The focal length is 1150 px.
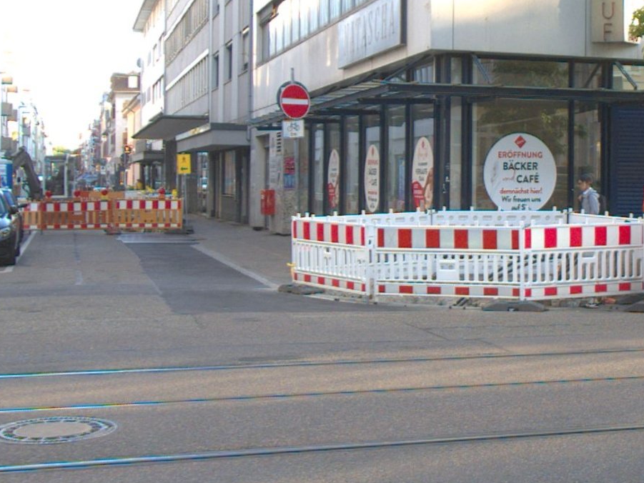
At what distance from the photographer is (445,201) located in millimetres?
20419

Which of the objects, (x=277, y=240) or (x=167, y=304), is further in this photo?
(x=277, y=240)

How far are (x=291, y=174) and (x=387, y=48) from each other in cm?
1199

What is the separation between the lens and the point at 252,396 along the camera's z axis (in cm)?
851

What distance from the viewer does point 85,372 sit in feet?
32.5

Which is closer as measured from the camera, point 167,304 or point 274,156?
point 167,304

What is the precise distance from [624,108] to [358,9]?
20.8 feet

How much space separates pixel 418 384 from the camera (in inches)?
359

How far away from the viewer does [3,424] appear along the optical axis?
7.69 m

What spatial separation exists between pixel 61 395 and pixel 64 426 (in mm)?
1200

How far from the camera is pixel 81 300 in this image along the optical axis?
16314 mm

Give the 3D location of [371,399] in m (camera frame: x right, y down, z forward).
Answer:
(0.36, 1.09, 8.44)

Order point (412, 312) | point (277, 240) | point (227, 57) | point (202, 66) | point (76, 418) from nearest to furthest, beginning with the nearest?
point (76, 418) → point (412, 312) → point (277, 240) → point (227, 57) → point (202, 66)

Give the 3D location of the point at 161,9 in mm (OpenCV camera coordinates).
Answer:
(-10978, -15233, 80494)

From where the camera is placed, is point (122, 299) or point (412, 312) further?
point (122, 299)

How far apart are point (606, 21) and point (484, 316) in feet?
26.5

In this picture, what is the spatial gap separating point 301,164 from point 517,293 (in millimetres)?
18490

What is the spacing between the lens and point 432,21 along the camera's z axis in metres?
19.5

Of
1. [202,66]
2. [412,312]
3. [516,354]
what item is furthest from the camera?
[202,66]

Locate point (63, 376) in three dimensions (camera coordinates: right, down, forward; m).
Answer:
(-2.09, 1.04, 9.76)

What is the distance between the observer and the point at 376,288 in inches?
700

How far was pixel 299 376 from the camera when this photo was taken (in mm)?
9388

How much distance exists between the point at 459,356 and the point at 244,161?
3154cm
